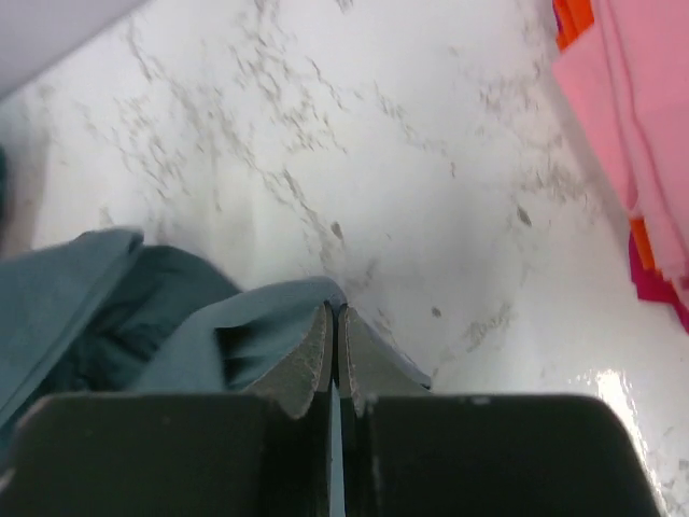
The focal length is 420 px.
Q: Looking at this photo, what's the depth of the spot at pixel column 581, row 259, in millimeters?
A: It's 241 millimeters away.
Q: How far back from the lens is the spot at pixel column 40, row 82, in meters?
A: 0.538 meters, roughly.
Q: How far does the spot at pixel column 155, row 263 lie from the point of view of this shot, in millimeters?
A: About 338 millimeters.
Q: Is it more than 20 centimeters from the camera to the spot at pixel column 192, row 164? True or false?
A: True.
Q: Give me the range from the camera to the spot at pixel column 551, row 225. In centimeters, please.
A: I'd estimate 25.0 centimeters.
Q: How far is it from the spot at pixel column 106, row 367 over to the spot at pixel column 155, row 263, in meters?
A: Best guess: 0.102 meters.
